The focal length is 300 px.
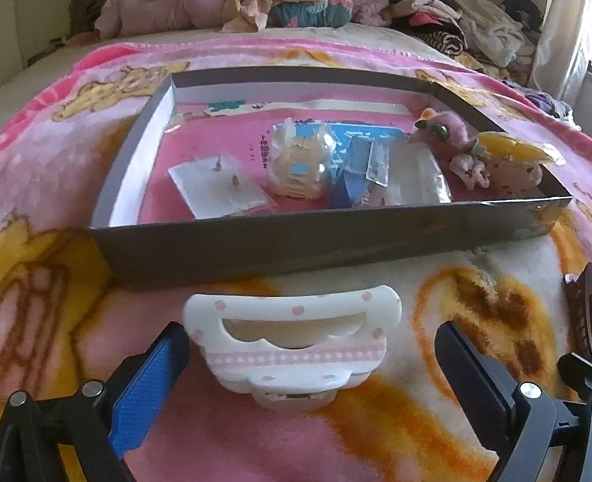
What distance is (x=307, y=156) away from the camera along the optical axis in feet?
0.505

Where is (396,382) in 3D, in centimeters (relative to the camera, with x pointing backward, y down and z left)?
(-10.6, 5.6, -3.9)

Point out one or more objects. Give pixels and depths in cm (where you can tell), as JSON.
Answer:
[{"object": "pink plush", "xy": [438, 125], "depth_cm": 19.0}, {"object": "earring card", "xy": [222, 188], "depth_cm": 16.5}, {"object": "mauve clip", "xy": [586, 303]}, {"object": "dark shallow box", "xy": [311, 244], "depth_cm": 12.8}]

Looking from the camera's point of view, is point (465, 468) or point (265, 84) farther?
point (265, 84)

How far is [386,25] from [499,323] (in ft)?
5.620

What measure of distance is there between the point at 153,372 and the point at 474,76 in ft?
2.486

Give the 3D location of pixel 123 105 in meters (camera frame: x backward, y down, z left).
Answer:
(-0.287, -0.156, 0.202)

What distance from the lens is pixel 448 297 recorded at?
0.442 ft

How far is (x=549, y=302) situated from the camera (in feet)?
0.438

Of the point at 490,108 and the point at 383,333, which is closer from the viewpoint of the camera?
the point at 383,333

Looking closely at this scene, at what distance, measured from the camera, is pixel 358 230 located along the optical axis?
128mm

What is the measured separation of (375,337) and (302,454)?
5.0 cm

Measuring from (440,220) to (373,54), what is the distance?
587 mm

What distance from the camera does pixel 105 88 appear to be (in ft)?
1.181

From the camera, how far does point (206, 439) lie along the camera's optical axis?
3.53 inches

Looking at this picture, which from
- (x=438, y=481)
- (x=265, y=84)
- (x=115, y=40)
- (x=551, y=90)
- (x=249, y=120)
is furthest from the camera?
(x=551, y=90)

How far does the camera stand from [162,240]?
0.359ft

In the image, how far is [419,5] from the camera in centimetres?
110.8
